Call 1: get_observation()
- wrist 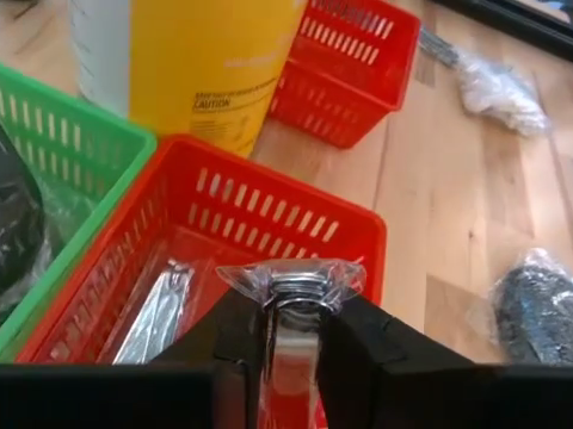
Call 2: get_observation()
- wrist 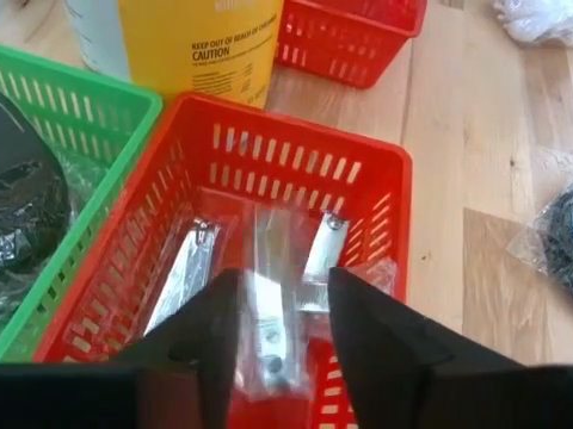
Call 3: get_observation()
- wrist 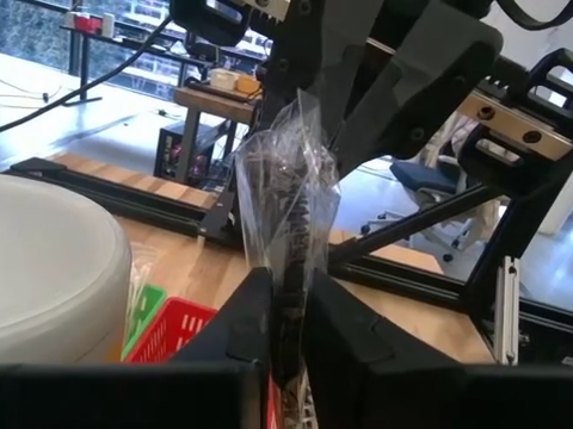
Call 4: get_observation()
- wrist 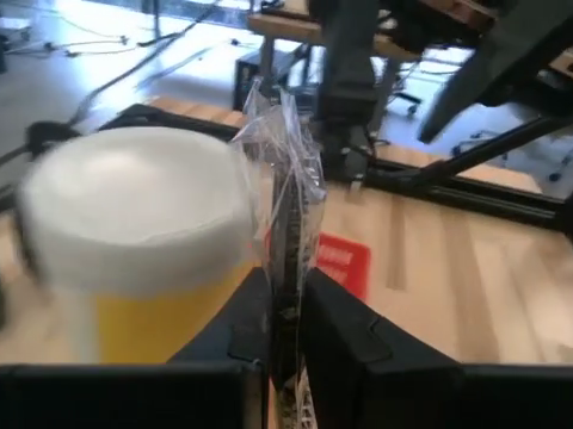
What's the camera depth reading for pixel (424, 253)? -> roughly 20.0 inches
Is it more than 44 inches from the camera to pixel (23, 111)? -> yes
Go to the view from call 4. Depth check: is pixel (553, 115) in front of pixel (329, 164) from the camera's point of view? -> yes
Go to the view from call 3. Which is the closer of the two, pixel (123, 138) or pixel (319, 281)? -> pixel (319, 281)
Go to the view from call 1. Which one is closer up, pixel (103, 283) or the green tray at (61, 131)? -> pixel (103, 283)
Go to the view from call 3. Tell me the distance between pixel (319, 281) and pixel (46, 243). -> roughly 3.5 inches
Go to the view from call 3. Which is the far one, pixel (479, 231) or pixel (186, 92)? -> pixel (479, 231)
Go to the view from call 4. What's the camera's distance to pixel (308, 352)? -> roughly 3.3 inches
